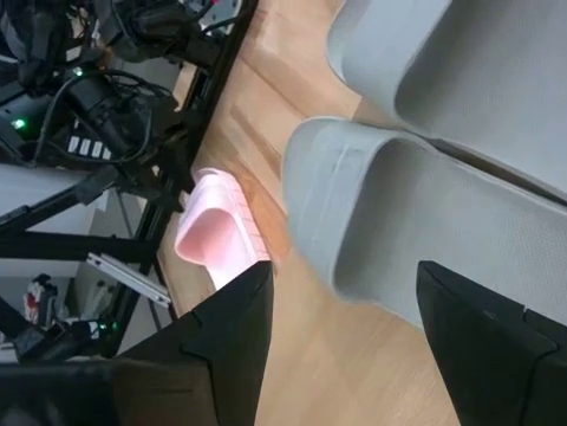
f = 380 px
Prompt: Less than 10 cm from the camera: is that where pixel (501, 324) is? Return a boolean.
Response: true

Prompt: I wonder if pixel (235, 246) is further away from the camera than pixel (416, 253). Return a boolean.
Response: true

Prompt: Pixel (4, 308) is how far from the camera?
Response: Estimated at 76.5 cm.

